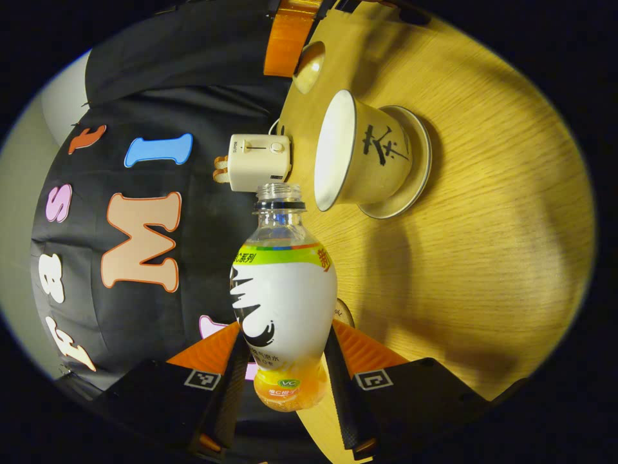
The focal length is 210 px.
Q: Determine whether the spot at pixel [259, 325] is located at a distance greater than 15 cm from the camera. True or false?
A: False
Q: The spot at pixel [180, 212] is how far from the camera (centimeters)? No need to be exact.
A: About 54 cm
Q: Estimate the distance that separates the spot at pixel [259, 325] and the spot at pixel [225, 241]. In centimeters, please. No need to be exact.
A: About 54 cm
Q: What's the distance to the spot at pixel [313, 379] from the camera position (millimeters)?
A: About 104 mm
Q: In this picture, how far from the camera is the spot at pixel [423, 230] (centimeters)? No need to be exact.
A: About 13 cm
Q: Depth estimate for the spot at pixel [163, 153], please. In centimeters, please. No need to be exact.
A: About 55 cm
